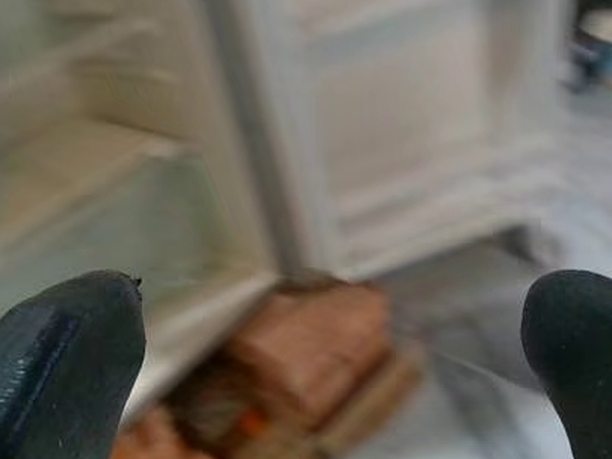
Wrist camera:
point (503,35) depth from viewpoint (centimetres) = 83.6
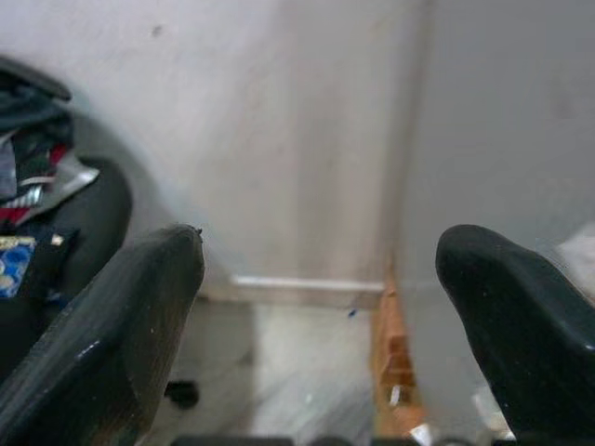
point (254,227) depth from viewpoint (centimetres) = 82.2
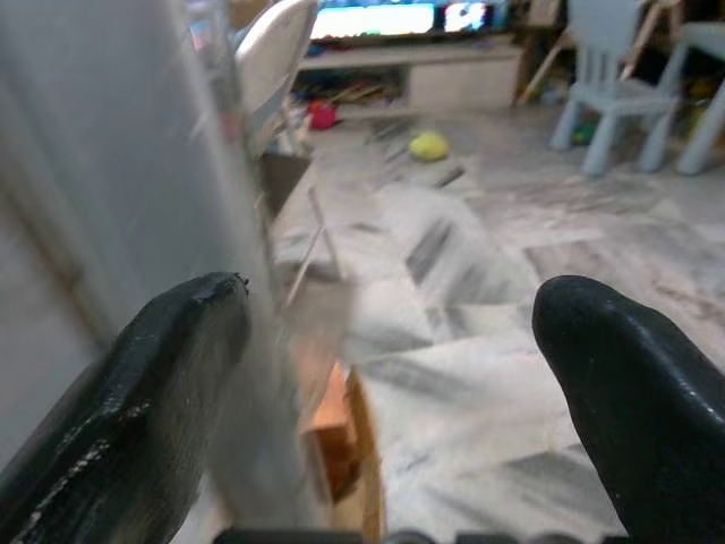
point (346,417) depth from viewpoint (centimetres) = 75.4
